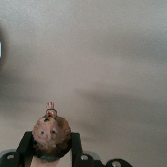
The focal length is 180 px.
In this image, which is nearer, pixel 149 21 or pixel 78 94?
pixel 149 21

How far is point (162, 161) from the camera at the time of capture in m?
0.307

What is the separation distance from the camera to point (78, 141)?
0.475 ft

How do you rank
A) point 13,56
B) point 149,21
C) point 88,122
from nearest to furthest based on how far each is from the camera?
point 149,21 < point 13,56 < point 88,122

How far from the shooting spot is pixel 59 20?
0.248 meters

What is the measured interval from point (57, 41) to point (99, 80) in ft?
0.270

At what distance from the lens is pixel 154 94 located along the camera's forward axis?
273 millimetres

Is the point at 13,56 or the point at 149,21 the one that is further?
the point at 13,56

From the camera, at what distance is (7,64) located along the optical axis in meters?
0.270

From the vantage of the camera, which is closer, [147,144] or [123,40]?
[123,40]

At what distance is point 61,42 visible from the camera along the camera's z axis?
0.256m

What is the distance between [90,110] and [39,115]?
0.273 feet

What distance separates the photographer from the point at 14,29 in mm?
254

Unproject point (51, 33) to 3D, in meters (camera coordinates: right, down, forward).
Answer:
(-0.045, -0.070, 0.254)

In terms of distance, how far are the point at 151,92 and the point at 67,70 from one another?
4.92 inches

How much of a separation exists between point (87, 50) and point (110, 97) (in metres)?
0.079

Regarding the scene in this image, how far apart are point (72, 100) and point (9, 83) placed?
4.08 inches

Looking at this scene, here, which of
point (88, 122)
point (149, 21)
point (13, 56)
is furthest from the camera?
point (88, 122)

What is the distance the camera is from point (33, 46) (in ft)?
0.852

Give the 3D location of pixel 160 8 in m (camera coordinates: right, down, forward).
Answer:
(0.095, -0.094, 0.238)

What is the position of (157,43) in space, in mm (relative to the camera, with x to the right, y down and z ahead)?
(96, -53, 252)

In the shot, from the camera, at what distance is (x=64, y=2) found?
24.0 centimetres

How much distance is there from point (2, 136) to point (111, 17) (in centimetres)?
26.3
